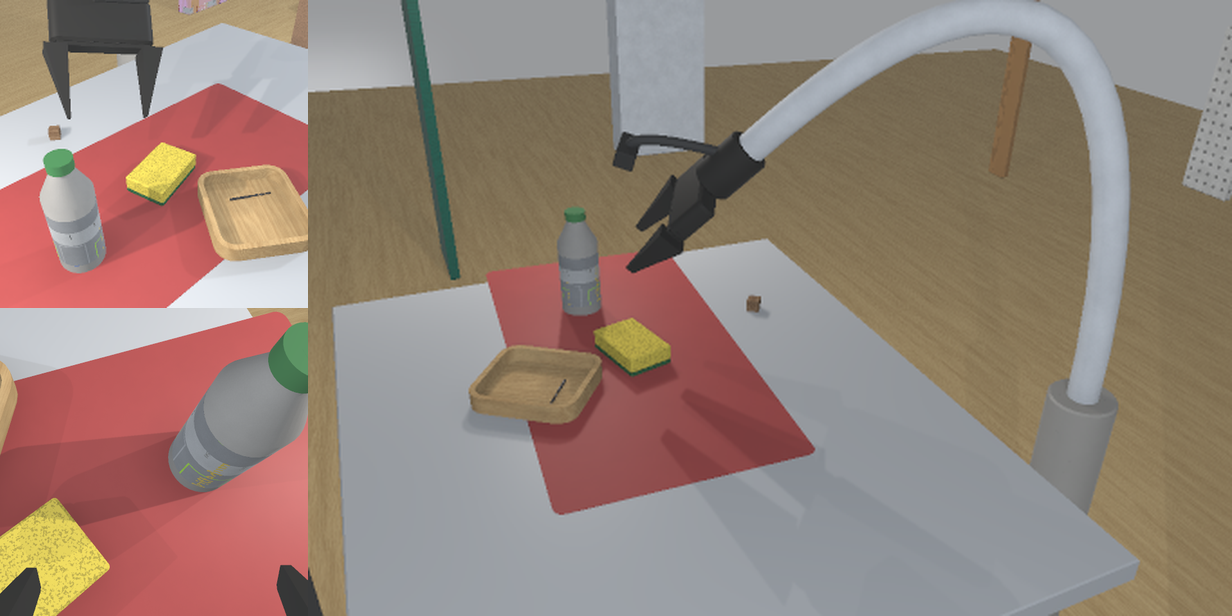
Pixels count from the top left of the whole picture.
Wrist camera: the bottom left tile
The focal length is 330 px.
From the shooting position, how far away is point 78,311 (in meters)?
0.324

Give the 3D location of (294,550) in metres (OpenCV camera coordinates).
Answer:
(0.122, 0.077, 0.290)

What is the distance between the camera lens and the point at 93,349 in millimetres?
314

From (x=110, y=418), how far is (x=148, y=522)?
9.9cm

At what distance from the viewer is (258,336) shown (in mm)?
358

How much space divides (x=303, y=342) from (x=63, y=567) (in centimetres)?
19.4

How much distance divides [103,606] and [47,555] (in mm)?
61

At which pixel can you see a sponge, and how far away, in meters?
(22, 549), 0.222 meters

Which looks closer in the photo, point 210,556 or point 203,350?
point 210,556

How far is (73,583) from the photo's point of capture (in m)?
0.222

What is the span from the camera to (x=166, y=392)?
31.5 cm

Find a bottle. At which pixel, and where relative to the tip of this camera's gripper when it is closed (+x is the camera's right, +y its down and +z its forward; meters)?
(254, 408), offset (0.051, -0.074, 0.039)

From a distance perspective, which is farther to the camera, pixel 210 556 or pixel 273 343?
pixel 273 343

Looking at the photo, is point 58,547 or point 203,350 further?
point 203,350

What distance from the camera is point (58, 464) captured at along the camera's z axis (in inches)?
10.78

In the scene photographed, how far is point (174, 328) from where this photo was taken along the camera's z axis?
34.0 cm

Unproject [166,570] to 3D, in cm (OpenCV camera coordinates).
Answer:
(1.0, 8.7, 26.4)

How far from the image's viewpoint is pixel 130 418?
0.982 ft

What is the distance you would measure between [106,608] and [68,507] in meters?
0.082
